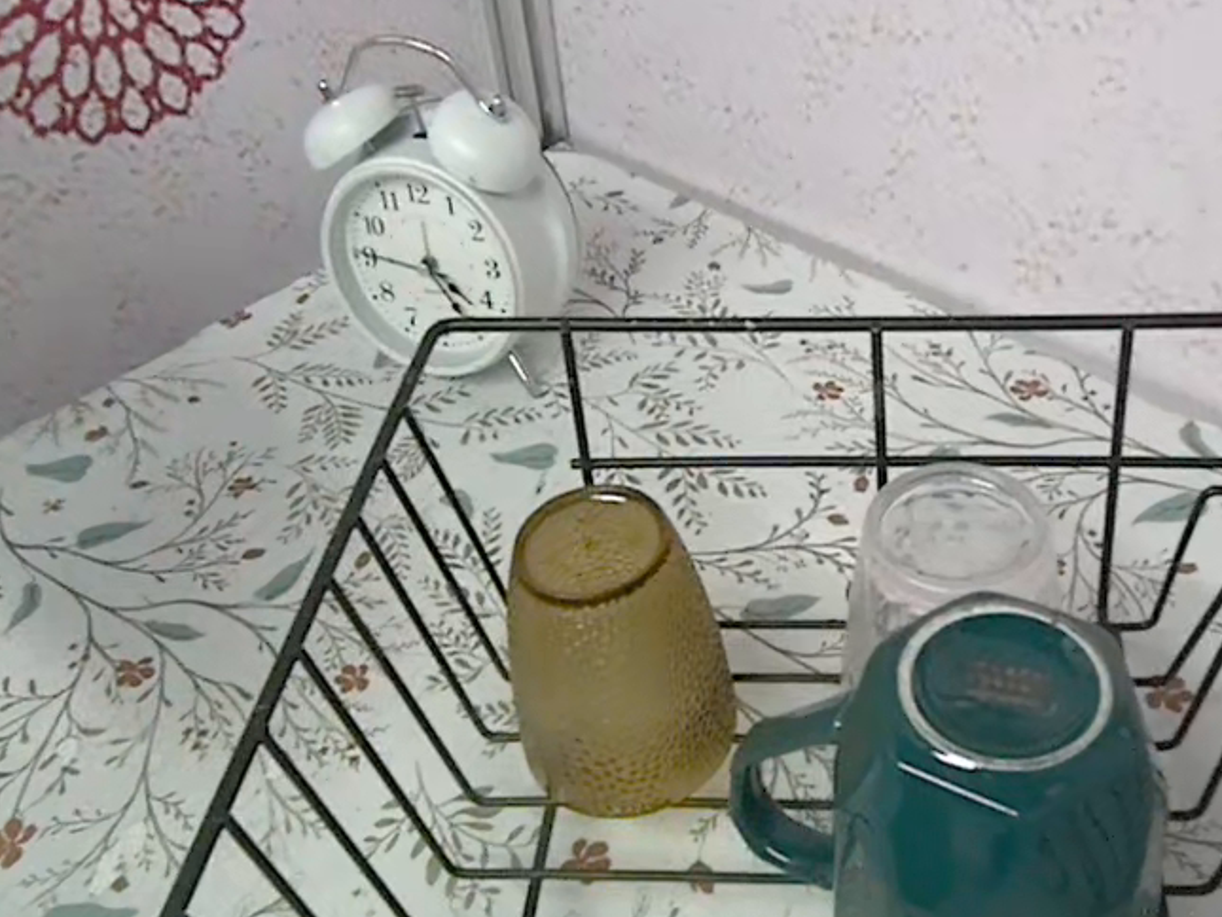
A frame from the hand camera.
Q1. Which of the two, the amber tumbler at [620, 660] or the teal mug at [999, 809], is further from the camera?
A1. The amber tumbler.

Q2. how far is it the teal mug at [999, 809] to the amber tumbler at [620, 660]
A2. 14.3 centimetres.

Q3. Measure longest side of the amber tumbler at [620, 660].
A3. 10.0 centimetres.

